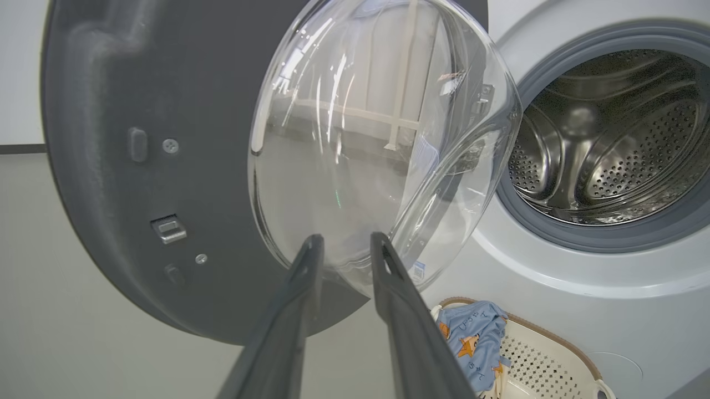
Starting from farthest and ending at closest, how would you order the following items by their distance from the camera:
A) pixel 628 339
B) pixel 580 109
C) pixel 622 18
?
pixel 580 109
pixel 628 339
pixel 622 18

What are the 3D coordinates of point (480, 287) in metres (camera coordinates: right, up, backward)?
(0.247, -0.184, -0.532)

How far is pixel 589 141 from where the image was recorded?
0.605m

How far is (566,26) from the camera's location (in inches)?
12.55

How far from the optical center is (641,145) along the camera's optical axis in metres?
0.562

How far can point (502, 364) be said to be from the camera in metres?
0.492

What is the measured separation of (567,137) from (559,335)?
434 mm

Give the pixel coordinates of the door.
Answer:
(138,194)

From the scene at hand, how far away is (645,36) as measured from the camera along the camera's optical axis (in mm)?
291

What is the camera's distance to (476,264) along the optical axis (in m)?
0.517

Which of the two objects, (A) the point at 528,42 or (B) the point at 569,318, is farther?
(B) the point at 569,318

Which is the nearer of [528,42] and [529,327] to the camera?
[528,42]

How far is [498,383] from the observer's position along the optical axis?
453 millimetres

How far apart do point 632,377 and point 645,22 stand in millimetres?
569

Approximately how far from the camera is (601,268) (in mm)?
426

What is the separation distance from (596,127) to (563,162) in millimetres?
99

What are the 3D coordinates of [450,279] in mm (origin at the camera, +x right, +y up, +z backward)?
(198, -178, -562)

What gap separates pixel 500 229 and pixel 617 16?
1.100 feet
